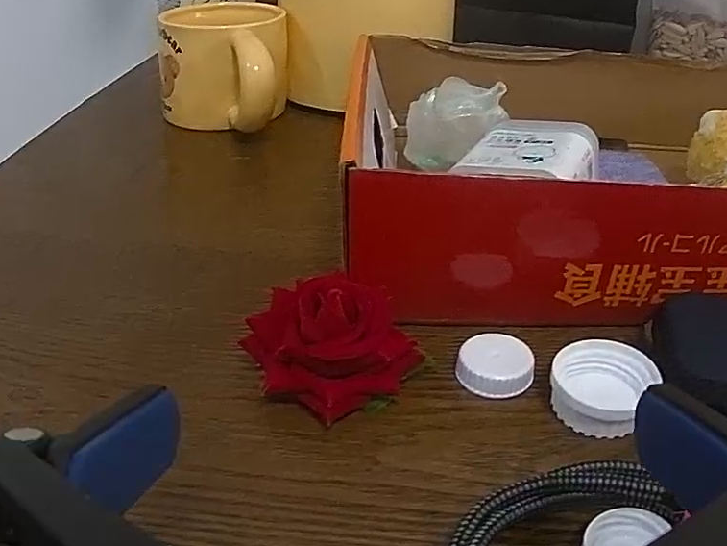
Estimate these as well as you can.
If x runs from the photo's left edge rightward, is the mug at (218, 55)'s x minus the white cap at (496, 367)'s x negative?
yes

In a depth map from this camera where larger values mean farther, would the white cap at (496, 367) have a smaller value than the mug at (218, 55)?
yes

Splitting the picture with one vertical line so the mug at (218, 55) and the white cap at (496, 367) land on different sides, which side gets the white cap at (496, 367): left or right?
right

